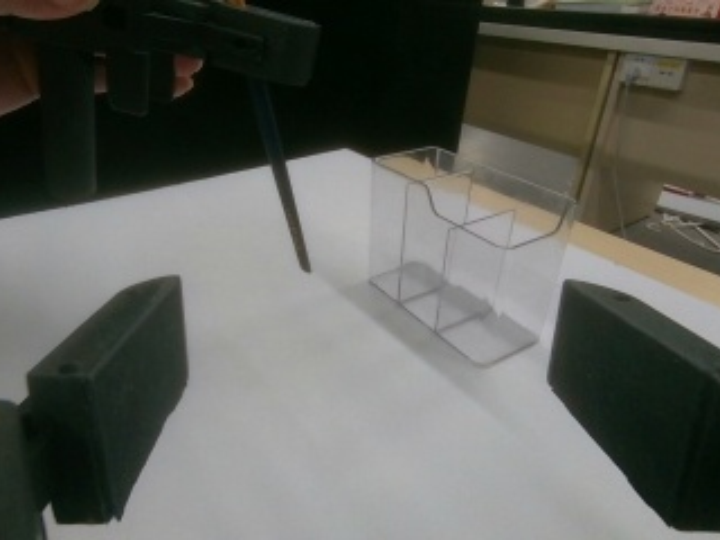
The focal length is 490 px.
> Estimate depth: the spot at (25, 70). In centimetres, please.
about 21.6 centimetres
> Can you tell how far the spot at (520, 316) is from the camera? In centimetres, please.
about 31.1 centimetres
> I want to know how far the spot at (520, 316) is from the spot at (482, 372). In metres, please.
about 0.042 metres
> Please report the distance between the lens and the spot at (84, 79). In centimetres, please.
about 21.5 centimetres
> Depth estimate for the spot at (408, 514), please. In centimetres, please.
about 22.7 centimetres
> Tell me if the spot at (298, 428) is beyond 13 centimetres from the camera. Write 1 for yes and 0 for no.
1
